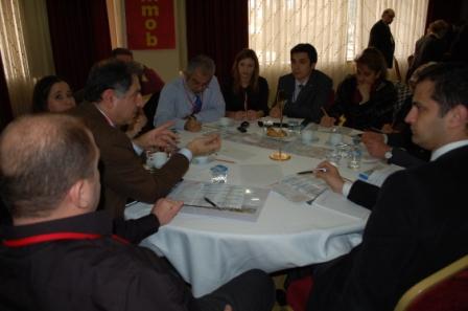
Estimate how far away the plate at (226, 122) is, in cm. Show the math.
Edges: (218, 121), (233, 121)
True size ~ 10.5 cm
Size in the image = 233 - 218 = 15 px
Focal length ~ 350 px
Distance = focal length * true size / size in the image = 350 * 10.5 / 15 = 245.0 cm
